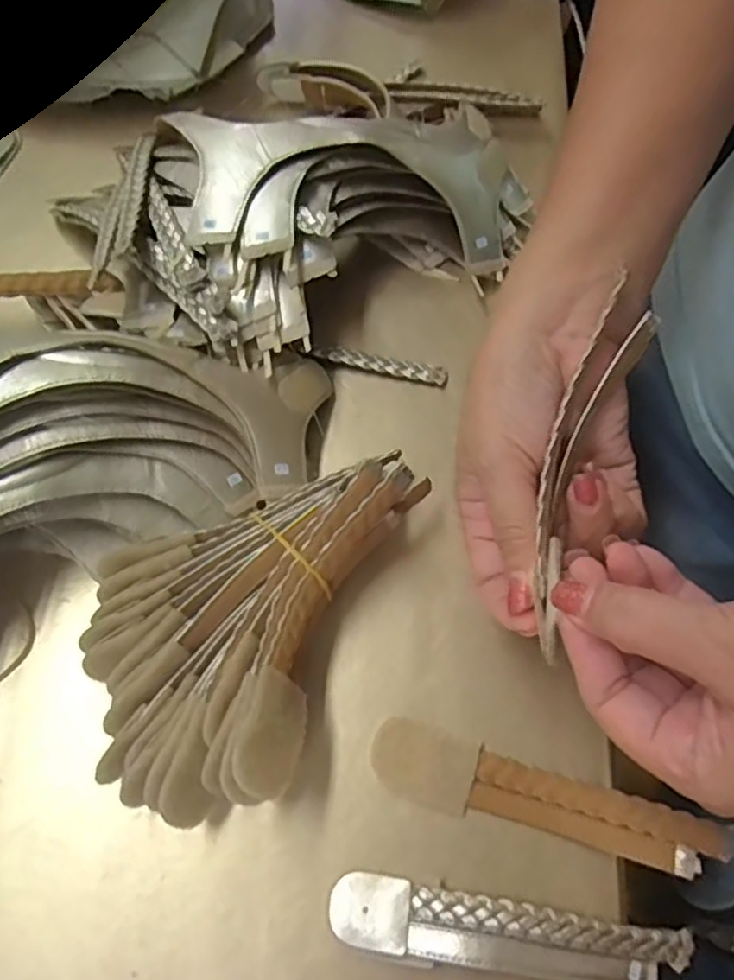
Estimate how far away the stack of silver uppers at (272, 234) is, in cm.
40.3
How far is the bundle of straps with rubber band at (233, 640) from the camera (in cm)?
31.1
